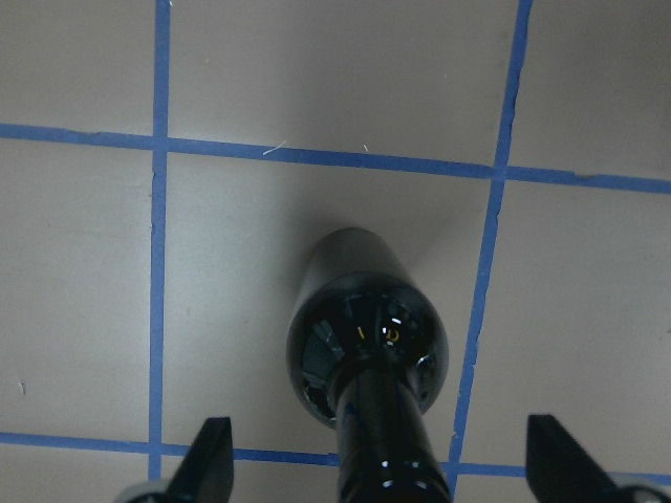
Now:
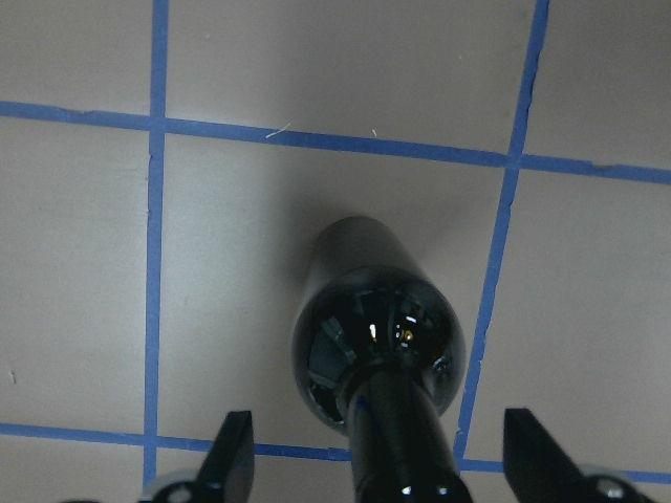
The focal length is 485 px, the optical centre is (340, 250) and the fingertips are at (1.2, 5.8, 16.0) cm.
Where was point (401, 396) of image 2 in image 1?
[385, 391]
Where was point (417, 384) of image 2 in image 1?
[401, 381]
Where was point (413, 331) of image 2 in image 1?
[398, 332]
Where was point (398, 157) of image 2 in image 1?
[389, 171]
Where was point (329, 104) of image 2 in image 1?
[323, 122]
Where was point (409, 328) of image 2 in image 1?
[394, 329]
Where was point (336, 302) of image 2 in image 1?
[326, 305]
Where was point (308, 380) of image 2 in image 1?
[303, 381]
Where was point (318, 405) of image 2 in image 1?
[312, 403]
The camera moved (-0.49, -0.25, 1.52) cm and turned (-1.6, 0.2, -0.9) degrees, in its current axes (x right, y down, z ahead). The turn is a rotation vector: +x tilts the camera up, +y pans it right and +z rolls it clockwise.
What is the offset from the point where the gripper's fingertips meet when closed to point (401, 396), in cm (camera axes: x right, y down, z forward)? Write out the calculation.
In image 1: (385, 391)
Lens distortion: small
With the camera's turn undone = (385, 391) rotated by (1.6, -0.2, 0.9) degrees = (381, 377)
Parallax in x = 381 − 401 = -20 px
Pixels from centre = 381 − 340 = 41 px
Depth = (focal length × move right − pixels from centre × move ahead) ÷ parallax = (485 × (-0.49) − 41 × 1.52) ÷ (-20) = (-237.65 − 62.32) ÷ (-20) = -299.97 ÷ (-20) = 15.0 cm
Right of the camera = (x − centre x) × depth ÷ focal length = (401 − 340) × 15.0 ÷ 485 = 1.9 cm
Down from the camera = (y − centre y) × depth ÷ focal length = (396 − 250) × 15.0 ÷ 485 = 4.5 cm
Offset = (right, down, depth) − fingertips = (1.9, 4.5, 15.0) − (1.2, 5.8, 16.0) = (0.7, -1.3, -1.0) cm
If I closed now, would that point be between the fingertips? maybe
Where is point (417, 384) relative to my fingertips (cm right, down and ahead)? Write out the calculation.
In image 1: (401, 381)
Lens distortion: small
With the camera's turn undone = (401, 381) rotated by (1.6, -0.2, 0.9) degrees = (397, 367)
Parallax in x = 397 − 417 = -20 px
Pixels from centre = 397 − 340 = 57 px
Depth = (focal length × move right − pixels from centre × move ahead) ÷ parallax = (485 × (-0.49) − 57 × 1.52) ÷ (-20) = (-237.65 − 86.64) ÷ (-20) = -324.29 ÷ (-20) = 16.2 cm
Right of the camera = (x − centre x) × depth ÷ focal length = (417 − 340) × 16.2 ÷ 485 = 2.6 cm
Down from the camera = (y − centre y) × depth ÷ focal length = (384 − 250) × 16.2 ÷ 485 = 4.5 cm
Offset = (right, down, depth) − fingertips = (2.6, 4.5, 16.2) − (1.2, 5.8, 16.0) = (1.4, -1.3, 0.2) cm
If I closed now, would that point be between the fingertips? maybe
